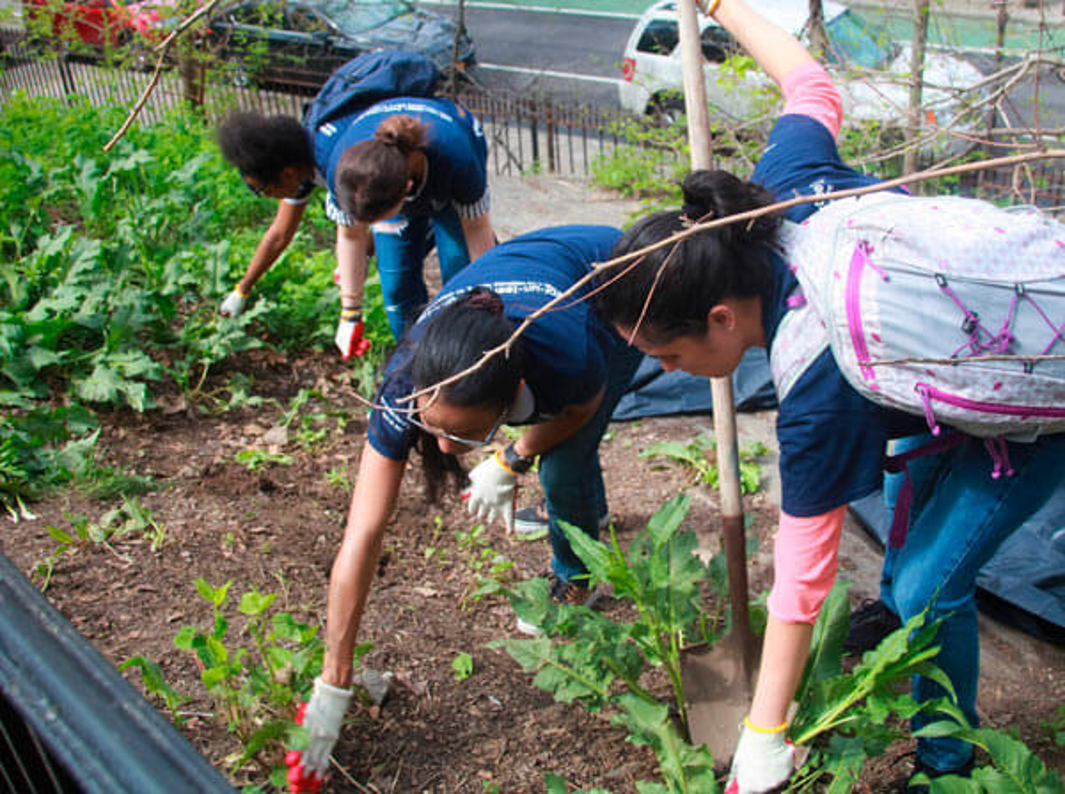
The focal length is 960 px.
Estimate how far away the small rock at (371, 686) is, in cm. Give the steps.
Opposite edges: (353, 681), (392, 681)
Physical size across the line of sight ≈ 10.2 cm
Size in pixels = 392 - 353 = 39 px
Depth = focal length · physical size / size in pixels = 960 · 10.2 / 39 = 251.1 cm
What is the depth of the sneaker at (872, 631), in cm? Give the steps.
Opposite edges: (844, 650), (891, 610)
Physical size across the line of sight ≈ 17.6 cm
Size in pixels = √((891 - 844)² + (650 - 610)²) = 62 px
Depth = focal length · physical size / size in pixels = 960 · 17.6 / 62 = 272.5 cm
